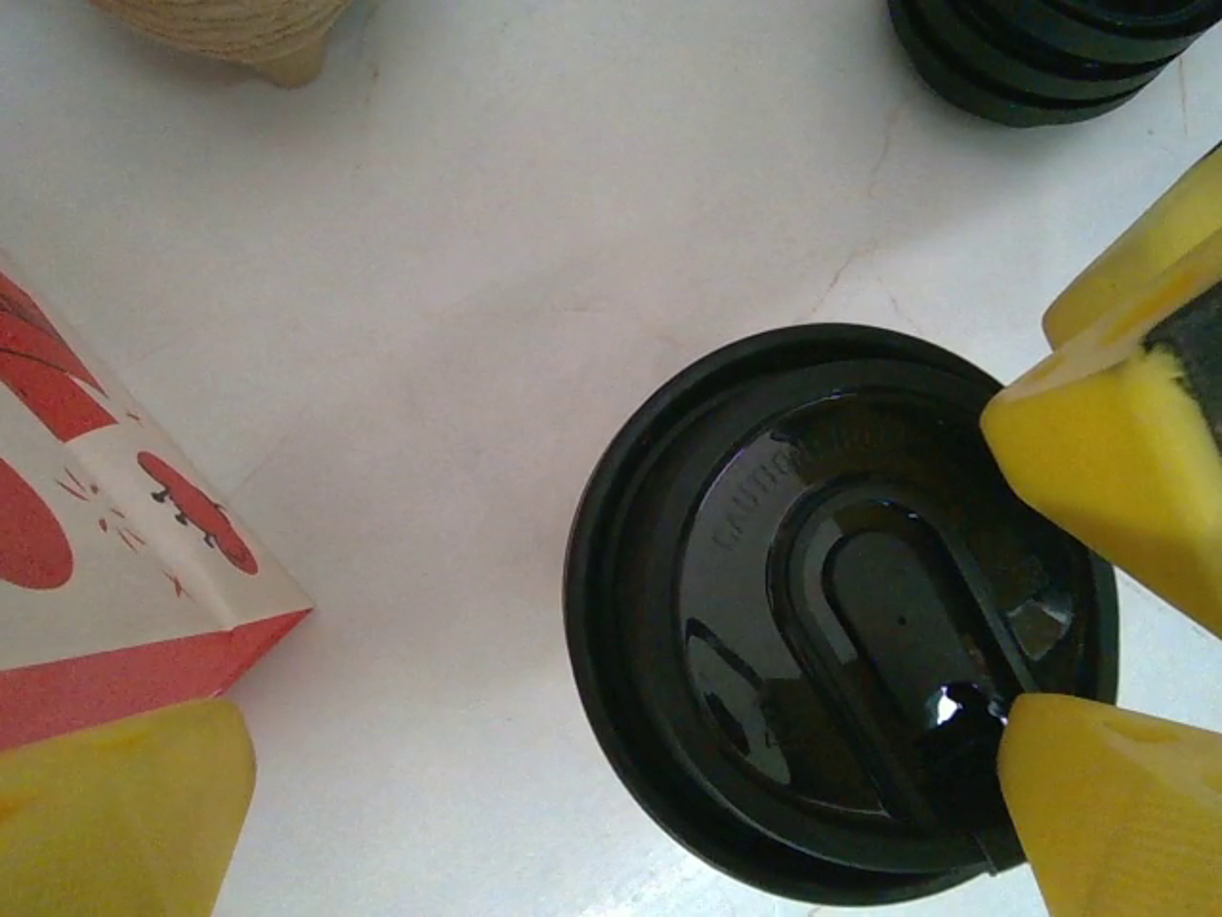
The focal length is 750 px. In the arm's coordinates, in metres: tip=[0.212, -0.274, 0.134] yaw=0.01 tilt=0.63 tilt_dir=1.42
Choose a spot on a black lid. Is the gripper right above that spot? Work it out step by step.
Black lid: at (841, 612)
Where the gripper would land: (611, 716)
Gap right in the image ~ 0.032 m
Gap up in the image ~ 0.014 m
Image right, in the arm's axes = (cos(yaw), sin(yaw)) = (cos(0.01), sin(0.01)) = (1.000, 0.010)
Image up, in the arm's axes = (-sin(yaw), cos(yaw)) = (-0.010, 1.000)
Move = gap right * image right + gap up * image up = 0.032 * (1.000, 0.010) + 0.014 * (-0.010, 1.000) = (0.032, 0.014) m
New position = tip + move = (0.212, -0.274) + (0.032, 0.014) = (0.244, -0.260) m
Distance to move = sqrt(0.032**2 + 0.014**2) = 0.035 m
Lined up (within 0.02 m)? 0.035 >= 0.02, so no
